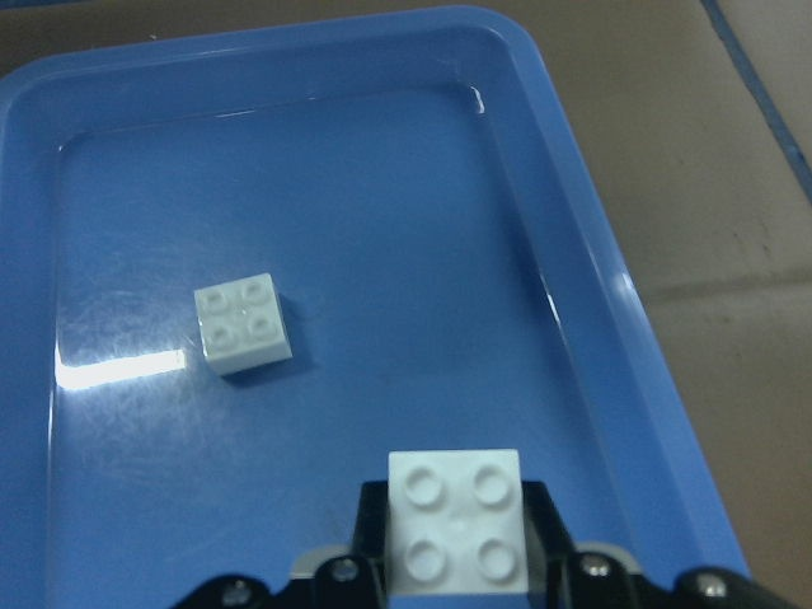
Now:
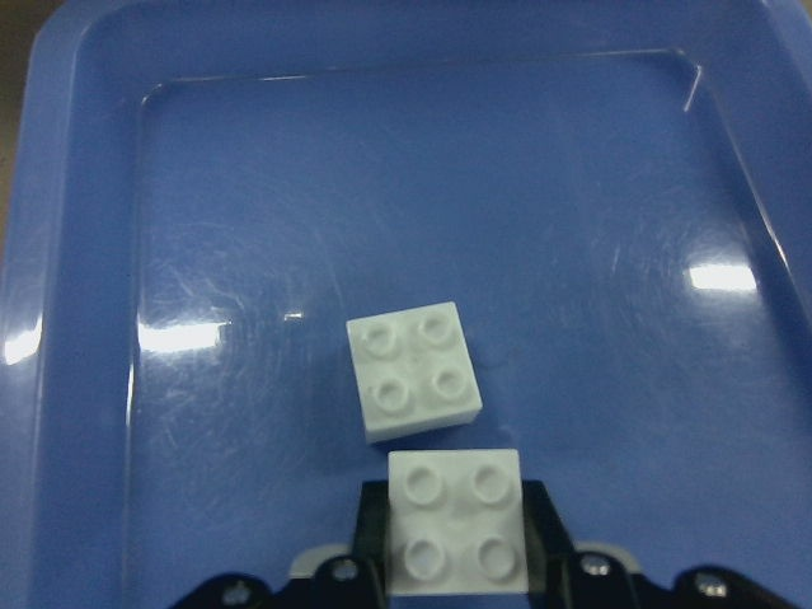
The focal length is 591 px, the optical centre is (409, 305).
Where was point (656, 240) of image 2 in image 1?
[434, 223]
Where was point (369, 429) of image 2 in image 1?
[206, 359]
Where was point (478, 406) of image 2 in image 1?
[282, 340]
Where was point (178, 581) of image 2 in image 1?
[86, 471]
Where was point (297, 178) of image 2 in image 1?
[174, 196]
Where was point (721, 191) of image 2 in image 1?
[486, 184]
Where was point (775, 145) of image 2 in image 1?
[519, 148]
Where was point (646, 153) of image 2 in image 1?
[433, 160]
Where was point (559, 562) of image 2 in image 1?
on the gripper
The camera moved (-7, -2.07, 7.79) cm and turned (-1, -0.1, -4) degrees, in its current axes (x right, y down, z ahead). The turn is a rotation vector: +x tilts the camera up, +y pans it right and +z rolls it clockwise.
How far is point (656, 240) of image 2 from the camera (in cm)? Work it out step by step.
Match in image 1: (434, 223)
Lens distortion: small
With the camera's turn undone = (434, 223) rotated by (1, 0.1, 4) degrees = (441, 214)
Shift in x = 441 - 656 = -215 px
Pixels from centre = 441 - 409 = 32 px
Depth = (focal length · move right - pixels from centre · move ahead) / shift = (591 · (-7) - 32 · 7.79) / (-215) = (-4137 - 249.28) / (-215) = -4386.28 / (-215) = 20.4 cm
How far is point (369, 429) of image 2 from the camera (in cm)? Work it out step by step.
Match in image 1: (206, 359)
Lens distortion: small
With the camera's turn undone = (206, 359) rotated by (1, 0.1, 4) degrees = (204, 334)
Shift in x = 204 - 369 = -165 px
Pixels from centre = 204 - 409 = -205 px
Depth = (focal length · move right - pixels from centre · move ahead) / shift = (591 · (-7) - (-205) · 7.79) / (-165) = (-4137 - (-1596.95)) / (-165) = -2540.05 / (-165) = 15.4 cm
